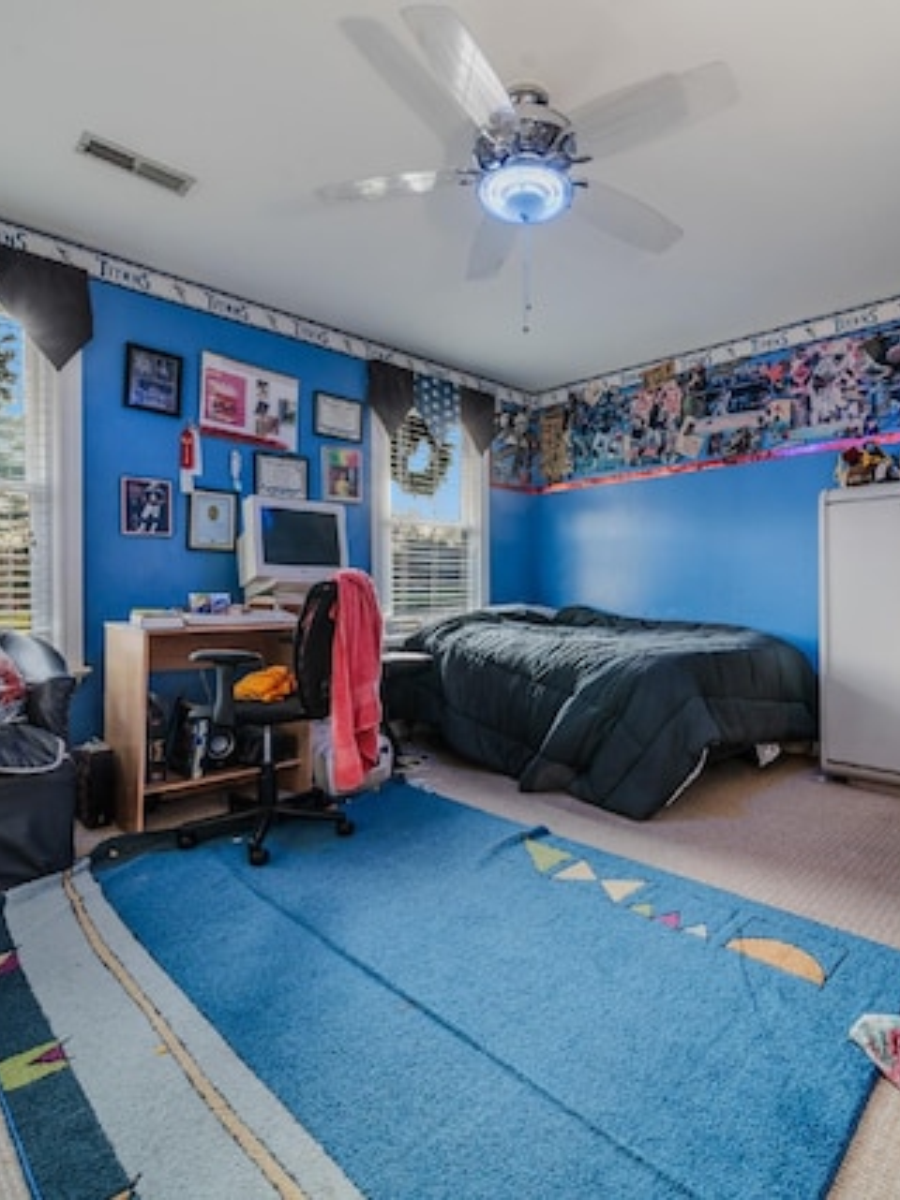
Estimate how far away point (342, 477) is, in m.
4.043
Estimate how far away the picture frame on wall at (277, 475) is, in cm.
374.4
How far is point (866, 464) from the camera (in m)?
3.397
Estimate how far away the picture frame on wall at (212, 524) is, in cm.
347.5
